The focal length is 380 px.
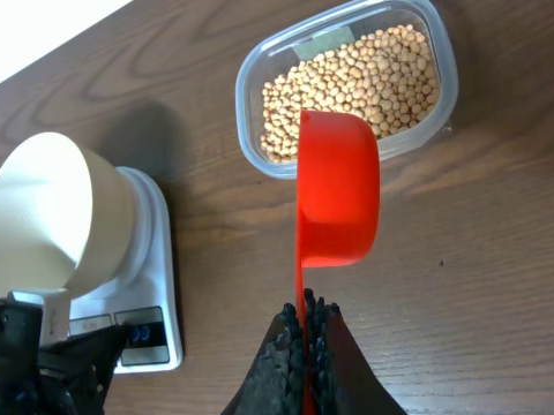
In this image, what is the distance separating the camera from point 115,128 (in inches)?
18.82

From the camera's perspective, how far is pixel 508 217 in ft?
0.853

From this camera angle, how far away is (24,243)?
40.9 cm

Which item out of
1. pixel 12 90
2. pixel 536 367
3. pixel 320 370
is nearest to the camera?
pixel 320 370

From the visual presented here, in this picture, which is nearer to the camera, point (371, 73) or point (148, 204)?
point (371, 73)

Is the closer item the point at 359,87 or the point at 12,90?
the point at 359,87

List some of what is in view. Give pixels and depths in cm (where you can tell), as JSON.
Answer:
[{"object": "red scoop", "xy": [337, 183]}, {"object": "digital scale", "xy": [156, 265], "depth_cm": 37.9}]

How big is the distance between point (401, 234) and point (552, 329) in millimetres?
117

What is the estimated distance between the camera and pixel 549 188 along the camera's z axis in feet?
0.821

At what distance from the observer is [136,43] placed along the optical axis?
0.486 meters

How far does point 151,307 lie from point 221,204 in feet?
0.400

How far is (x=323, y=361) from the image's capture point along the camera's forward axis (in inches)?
2.69

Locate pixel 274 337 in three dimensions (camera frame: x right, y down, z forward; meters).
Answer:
(-0.001, 0.030, 0.086)

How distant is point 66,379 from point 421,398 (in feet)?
0.874

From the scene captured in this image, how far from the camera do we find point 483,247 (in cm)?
26.5

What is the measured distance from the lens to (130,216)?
14.49 inches

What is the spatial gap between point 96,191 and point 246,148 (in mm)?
138

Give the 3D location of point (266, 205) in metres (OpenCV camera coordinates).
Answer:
(-0.010, -0.002, 0.357)
